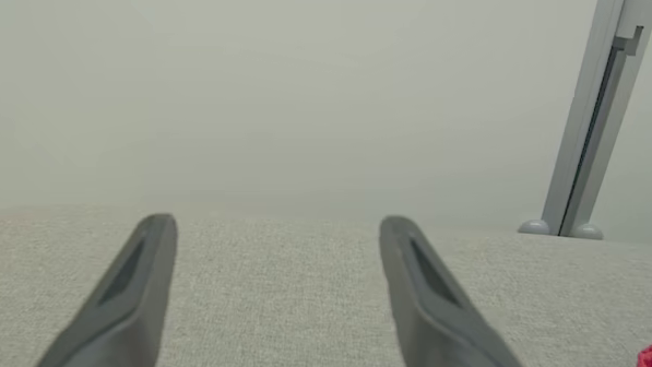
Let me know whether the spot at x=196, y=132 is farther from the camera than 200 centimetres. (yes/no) no
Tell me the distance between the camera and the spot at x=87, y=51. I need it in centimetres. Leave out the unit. 71.1
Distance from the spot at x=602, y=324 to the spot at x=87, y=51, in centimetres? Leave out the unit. 67.3
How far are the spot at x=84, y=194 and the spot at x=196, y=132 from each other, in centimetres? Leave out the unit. 21.5
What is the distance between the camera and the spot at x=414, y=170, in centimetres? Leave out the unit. 74.4
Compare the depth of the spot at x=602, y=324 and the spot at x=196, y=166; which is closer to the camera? spot at x=602, y=324
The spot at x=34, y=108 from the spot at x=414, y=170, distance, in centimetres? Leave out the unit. 54.9
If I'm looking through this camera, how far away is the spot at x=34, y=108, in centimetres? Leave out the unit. 75.2
